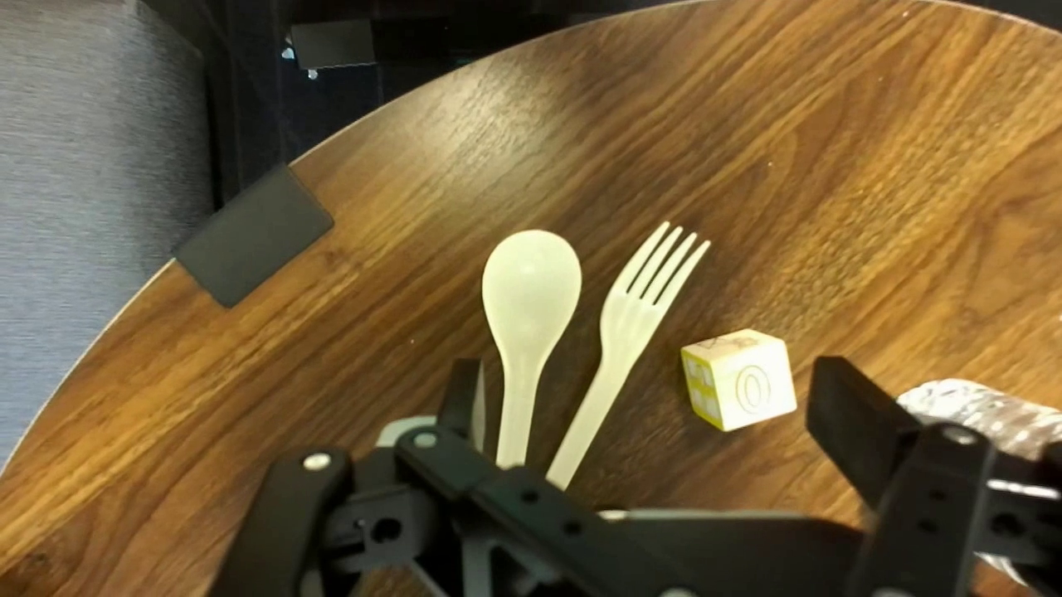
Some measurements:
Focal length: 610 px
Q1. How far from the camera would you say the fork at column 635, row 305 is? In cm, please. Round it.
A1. 24

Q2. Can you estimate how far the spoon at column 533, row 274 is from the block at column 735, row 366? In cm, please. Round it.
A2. 8

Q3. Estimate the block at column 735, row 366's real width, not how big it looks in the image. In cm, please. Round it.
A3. 4

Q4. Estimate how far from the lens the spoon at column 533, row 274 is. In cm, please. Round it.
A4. 23

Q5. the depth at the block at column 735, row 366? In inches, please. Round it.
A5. 9

